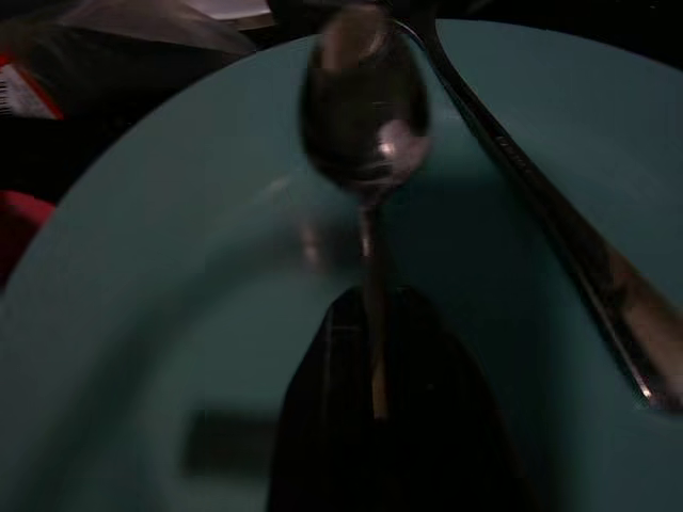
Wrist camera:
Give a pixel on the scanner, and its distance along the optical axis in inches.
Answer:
I'd need a view that shows the scanner, and this one doesn't.
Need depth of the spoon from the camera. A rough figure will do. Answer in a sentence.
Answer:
The distance from the camera to the spoon is 4 inches.
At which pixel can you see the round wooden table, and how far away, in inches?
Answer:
I can't tell, because I don't see any round wooden table.
